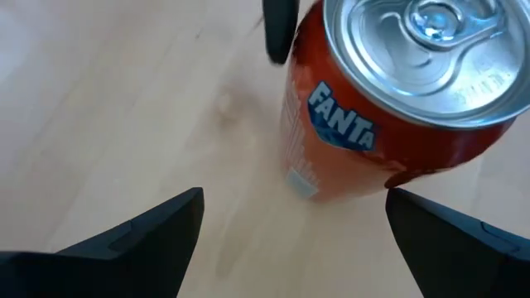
The tool-frame vertical offset from the gripper line to the can at column 373, row 108 comes out to 42 mm up.
